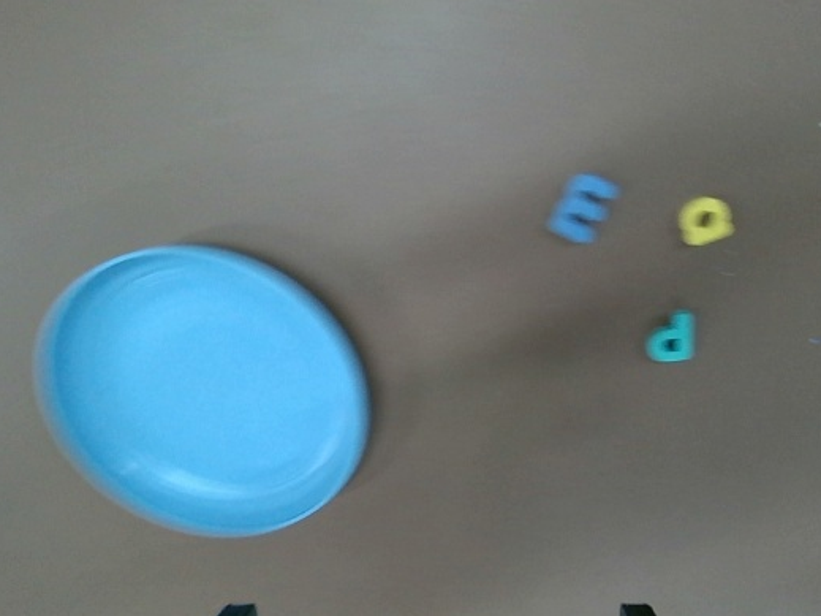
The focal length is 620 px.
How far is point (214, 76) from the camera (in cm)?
33.0
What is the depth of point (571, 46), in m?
0.325
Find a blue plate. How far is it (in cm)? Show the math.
Location: (201, 387)
Endpoints: (62, 295), (345, 484)
Apparent size = sqrt((345 - 62)^2 + (484 - 295)^2) = 340 px
Real size ≈ 19.8 cm
Depth = focal length * real size / apparent size = 620 * 19.8 / 340 = 36.1 cm
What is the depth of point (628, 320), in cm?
38.6
